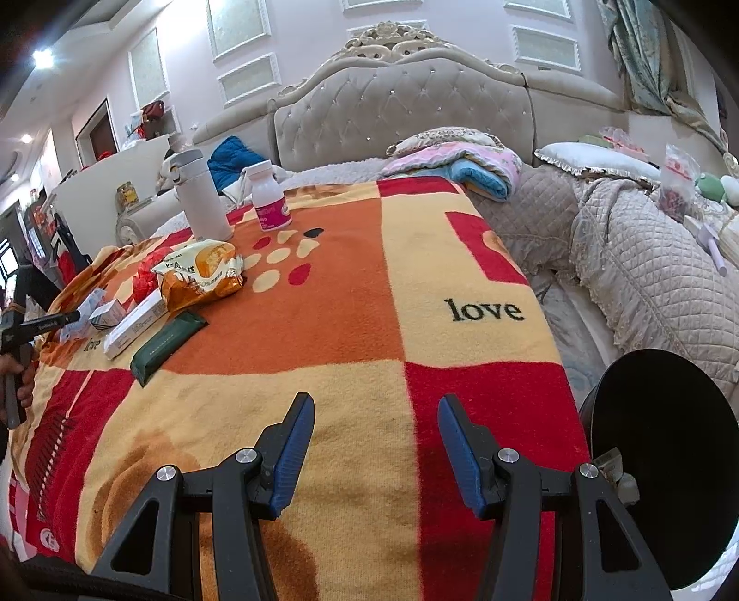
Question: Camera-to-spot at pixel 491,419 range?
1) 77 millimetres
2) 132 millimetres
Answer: 2

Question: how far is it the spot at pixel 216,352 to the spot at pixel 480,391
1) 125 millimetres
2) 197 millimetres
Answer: 2

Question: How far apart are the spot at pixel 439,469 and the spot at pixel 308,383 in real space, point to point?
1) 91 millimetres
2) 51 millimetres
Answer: 1

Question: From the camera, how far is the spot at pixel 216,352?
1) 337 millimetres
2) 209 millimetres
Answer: 2

